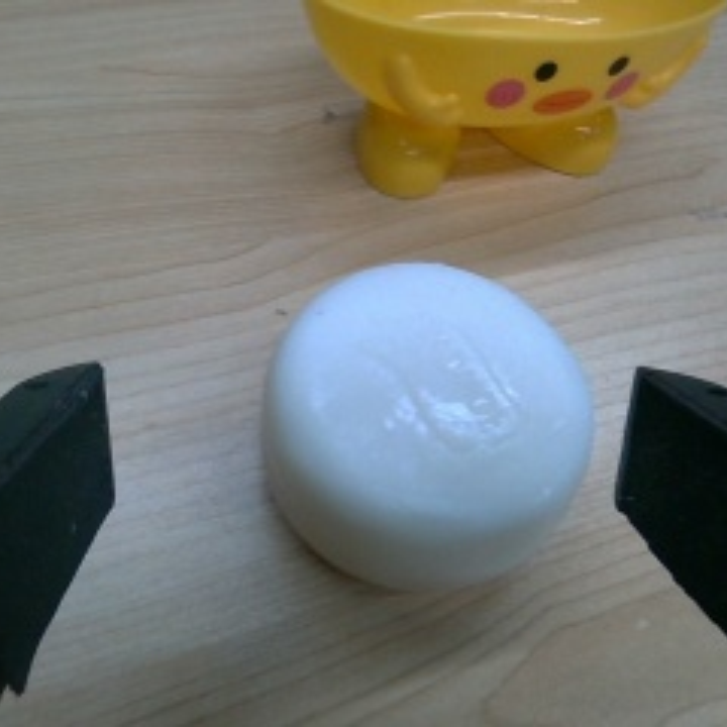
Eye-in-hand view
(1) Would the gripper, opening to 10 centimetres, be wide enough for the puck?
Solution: yes
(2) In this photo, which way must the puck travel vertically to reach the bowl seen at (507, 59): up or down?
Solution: up
